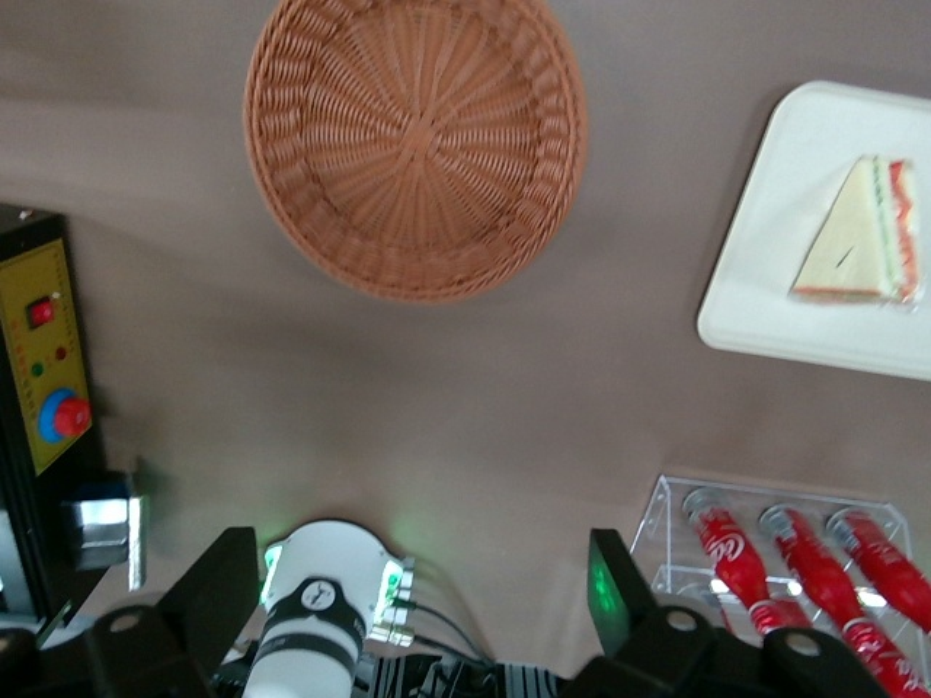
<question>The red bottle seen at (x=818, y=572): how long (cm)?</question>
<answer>15.3 cm</answer>
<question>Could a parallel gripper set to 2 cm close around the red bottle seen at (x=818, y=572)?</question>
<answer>no</answer>
